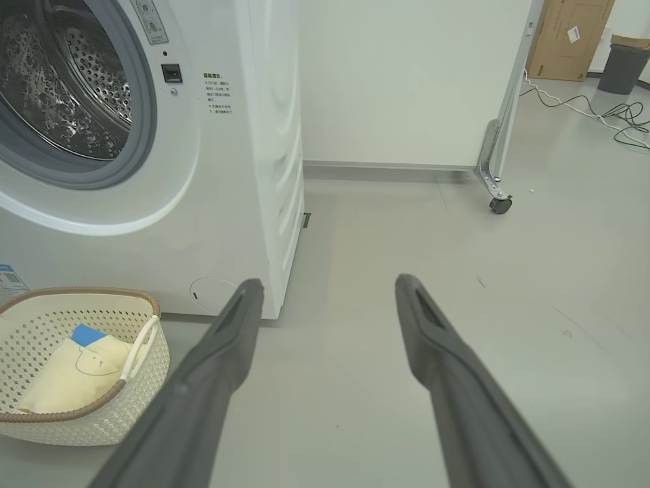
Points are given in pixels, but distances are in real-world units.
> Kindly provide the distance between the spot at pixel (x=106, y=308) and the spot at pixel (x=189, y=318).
~150 mm
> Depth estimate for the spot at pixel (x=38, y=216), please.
~551 mm
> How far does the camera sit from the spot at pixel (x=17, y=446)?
~496 mm
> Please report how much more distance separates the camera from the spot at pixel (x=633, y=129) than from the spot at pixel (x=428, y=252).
~748 mm
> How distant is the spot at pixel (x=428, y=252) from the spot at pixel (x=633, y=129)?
~1594 mm
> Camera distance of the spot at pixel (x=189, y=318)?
~684 mm
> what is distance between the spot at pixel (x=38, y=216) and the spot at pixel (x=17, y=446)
~359 mm
